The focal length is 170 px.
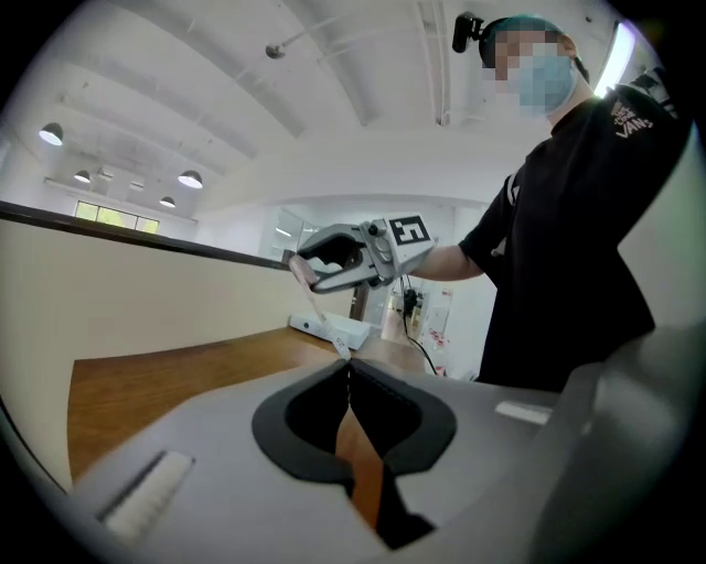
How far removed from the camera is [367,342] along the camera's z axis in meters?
0.758

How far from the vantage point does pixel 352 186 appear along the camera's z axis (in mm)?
2337

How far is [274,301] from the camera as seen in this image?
2.081ft

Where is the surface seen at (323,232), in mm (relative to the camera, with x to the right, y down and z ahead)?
(-41, -71, 256)

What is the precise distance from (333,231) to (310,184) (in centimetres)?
297.0

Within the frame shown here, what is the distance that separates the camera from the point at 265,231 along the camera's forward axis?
136.61 inches

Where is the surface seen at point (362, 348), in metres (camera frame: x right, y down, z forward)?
(0.053, 0.295, 0.660)

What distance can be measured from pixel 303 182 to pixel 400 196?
178.9 centimetres

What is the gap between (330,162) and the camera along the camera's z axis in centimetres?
253.3

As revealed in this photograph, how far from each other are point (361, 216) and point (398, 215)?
4.303 meters

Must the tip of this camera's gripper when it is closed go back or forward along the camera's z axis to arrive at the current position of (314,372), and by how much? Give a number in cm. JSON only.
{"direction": "back", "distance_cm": 2.3}

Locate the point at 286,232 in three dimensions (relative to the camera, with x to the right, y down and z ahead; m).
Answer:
(-1.682, -1.202, 4.183)

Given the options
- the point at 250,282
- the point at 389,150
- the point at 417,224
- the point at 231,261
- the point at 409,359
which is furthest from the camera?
the point at 389,150

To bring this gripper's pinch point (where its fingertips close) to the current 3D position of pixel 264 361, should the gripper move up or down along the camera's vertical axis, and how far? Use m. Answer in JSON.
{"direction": "down", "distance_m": 0.181}

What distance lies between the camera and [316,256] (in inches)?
10.50

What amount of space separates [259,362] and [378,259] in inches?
16.37

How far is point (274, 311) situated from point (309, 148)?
137.29 inches

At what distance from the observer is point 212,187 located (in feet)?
13.212

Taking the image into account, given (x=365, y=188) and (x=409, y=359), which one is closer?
(x=409, y=359)

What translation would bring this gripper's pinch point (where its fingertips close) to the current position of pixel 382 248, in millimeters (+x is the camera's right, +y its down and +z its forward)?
(42, -99, 139)

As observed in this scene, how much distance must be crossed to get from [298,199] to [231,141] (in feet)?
7.766

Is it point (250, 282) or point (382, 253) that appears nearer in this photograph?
point (382, 253)

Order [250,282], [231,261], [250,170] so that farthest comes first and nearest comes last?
[250,170]
[250,282]
[231,261]

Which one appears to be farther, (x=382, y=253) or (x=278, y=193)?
(x=278, y=193)

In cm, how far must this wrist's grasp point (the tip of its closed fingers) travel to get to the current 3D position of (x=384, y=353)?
62.3

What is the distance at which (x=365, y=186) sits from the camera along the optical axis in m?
2.248

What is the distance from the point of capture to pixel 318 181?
261.3 cm
